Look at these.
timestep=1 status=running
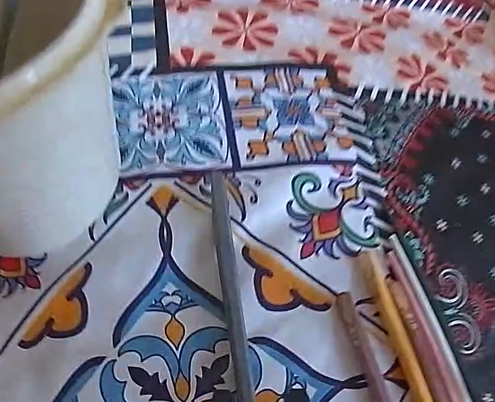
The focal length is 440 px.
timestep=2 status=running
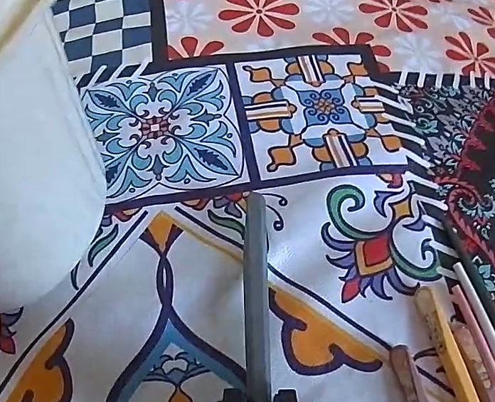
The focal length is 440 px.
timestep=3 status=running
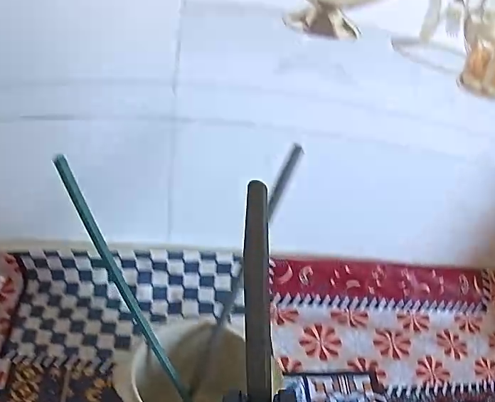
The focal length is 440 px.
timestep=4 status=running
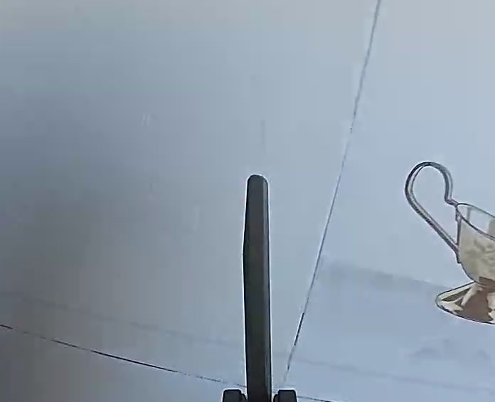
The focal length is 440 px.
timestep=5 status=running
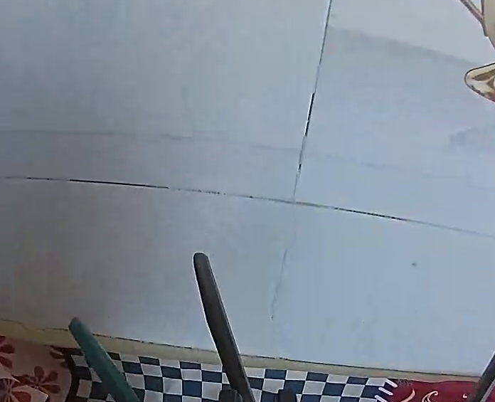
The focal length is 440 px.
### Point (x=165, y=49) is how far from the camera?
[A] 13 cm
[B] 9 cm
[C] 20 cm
C

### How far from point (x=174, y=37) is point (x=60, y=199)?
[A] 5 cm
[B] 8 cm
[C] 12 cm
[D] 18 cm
C

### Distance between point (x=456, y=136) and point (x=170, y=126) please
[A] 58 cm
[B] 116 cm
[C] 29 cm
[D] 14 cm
D

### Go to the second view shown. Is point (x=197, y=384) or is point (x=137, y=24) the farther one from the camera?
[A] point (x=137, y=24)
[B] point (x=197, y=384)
A

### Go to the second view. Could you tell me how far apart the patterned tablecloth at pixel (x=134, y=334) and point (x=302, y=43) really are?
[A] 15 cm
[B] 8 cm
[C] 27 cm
A

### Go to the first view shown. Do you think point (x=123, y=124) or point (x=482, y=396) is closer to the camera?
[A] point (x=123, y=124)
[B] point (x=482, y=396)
B

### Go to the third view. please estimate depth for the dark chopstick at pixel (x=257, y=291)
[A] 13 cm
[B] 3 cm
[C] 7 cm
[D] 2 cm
A

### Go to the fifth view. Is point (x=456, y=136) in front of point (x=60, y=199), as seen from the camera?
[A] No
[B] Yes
B

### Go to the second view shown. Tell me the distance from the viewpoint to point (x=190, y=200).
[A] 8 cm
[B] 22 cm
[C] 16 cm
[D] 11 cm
C

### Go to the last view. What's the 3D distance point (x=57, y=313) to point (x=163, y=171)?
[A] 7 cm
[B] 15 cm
B

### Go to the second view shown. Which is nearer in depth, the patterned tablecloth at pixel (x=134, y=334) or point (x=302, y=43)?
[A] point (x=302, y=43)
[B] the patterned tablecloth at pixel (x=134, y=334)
B

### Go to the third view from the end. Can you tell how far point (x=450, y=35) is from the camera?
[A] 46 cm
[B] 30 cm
B

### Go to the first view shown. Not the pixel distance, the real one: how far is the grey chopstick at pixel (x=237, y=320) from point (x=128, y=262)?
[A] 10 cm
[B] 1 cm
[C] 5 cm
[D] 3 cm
C

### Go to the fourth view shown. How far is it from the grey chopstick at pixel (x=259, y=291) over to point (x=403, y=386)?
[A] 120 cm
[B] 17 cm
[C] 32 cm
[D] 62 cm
B

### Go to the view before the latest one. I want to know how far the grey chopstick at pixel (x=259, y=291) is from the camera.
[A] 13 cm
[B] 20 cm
A

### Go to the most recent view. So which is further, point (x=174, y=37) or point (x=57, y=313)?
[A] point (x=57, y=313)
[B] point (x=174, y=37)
A

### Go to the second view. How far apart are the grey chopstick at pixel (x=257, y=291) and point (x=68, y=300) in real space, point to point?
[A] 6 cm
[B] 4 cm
A

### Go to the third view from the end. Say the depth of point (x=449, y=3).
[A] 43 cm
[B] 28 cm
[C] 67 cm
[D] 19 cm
B

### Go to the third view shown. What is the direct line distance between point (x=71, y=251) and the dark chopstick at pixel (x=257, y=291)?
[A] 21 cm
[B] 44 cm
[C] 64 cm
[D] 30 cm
D

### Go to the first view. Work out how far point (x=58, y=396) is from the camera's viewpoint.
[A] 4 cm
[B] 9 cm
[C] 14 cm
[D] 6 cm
C

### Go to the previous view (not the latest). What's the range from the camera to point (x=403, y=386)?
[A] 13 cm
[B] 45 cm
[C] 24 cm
C

